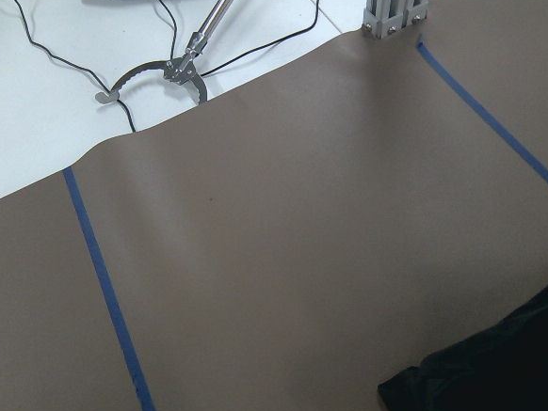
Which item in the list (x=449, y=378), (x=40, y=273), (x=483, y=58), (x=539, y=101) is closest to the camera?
(x=449, y=378)

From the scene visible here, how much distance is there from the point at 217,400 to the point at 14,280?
0.749 ft

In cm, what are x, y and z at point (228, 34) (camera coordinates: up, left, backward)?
(26.8, 7.1, -69.0)

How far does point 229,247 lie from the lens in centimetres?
40.1

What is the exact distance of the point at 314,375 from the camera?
0.34 metres

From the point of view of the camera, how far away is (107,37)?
720 mm

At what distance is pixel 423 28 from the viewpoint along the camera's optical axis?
49.8cm

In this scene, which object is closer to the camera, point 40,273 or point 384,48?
point 40,273

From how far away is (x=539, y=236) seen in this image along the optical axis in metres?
0.37

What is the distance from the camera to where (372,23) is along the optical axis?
483 mm

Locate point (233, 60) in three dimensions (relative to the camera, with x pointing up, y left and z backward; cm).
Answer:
(21.8, 6.2, -66.3)

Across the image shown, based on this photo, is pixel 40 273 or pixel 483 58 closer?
pixel 40 273

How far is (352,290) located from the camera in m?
0.37

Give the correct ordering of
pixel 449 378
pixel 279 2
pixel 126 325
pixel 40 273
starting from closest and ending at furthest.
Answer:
pixel 449 378 < pixel 126 325 < pixel 40 273 < pixel 279 2

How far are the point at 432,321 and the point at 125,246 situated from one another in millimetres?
280

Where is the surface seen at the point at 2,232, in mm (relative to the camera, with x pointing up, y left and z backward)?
(-27, 273, -438)

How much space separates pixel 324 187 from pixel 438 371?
0.608 ft

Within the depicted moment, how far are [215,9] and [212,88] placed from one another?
0.12 m

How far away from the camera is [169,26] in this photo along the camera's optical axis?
71.4cm

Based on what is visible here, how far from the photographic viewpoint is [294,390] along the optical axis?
0.34 m

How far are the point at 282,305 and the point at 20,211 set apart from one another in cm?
29.0

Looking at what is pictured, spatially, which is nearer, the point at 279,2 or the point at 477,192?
the point at 477,192

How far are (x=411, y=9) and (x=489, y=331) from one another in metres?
0.34
